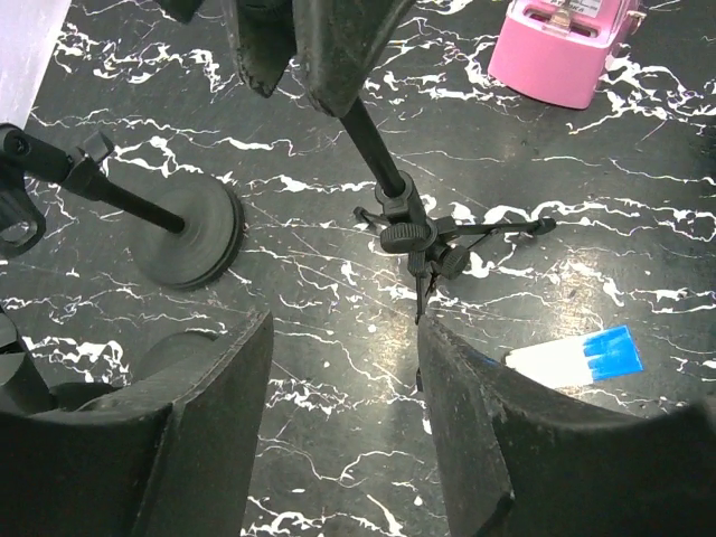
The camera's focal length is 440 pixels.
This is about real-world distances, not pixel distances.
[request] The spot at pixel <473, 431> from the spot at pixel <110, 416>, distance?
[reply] 6.4 centimeters
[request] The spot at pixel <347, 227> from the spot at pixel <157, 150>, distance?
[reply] 22.6 centimeters
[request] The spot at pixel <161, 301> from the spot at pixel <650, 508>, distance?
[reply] 42.7 centimeters
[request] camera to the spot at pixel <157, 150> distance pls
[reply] 45.6 centimeters
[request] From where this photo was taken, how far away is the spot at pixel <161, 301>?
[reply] 41.5 centimeters
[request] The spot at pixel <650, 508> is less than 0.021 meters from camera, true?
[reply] no
